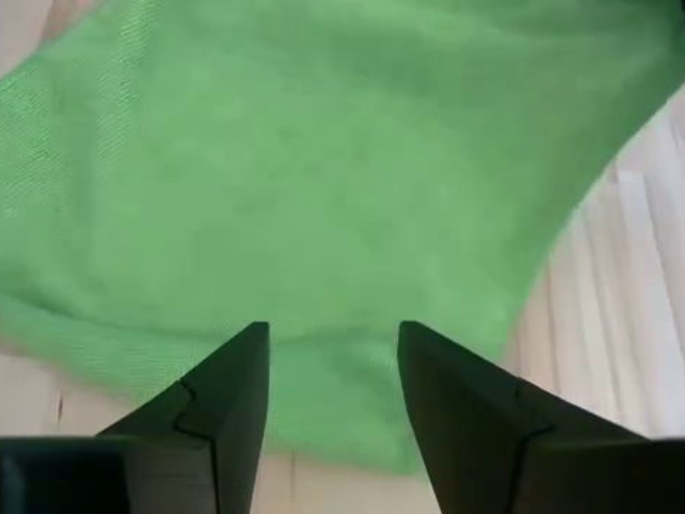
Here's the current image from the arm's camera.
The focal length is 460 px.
From where this photo was taken, how far away is point 584,323 in centimetres? Answer: Around 28.9 cm.
Is point 16,396 or is point 530,259 the farther one from the camera? Answer: Point 530,259.
What's the depth of point 249,277 in this frame in centimetres? Answer: Around 22.7 cm.
